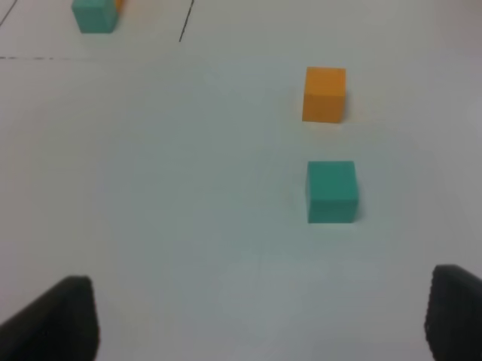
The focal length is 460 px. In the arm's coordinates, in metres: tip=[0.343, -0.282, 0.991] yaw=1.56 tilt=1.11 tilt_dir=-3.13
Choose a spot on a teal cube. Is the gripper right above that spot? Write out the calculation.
Teal cube: pixel (331, 191)
Where the gripper would land: below the image
Offset right in the image ≈ 0.070 m
Offset up in the image ≈ 0.185 m
Image right, in the arm's axes = (cos(yaw), sin(yaw)) = (cos(1.56), sin(1.56)) = (0.011, 1.000)
Image up, in the arm's axes = (-sin(yaw), cos(yaw)) = (-1.000, 0.011)
Move = offset right × image right + offset up × image up = 0.070 × (0.011, 1.000) + 0.185 × (-1.000, 0.011) = (-0.184, 0.072) m
Target = tip + move = (0.343, -0.282) + (-0.184, 0.072) = (0.159, -0.210) m
Distance to move = √((-0.184)² + 0.072²) = 0.198 m
Lined up (within 0.02 m)? 0.198 ≥ 0.02, so no
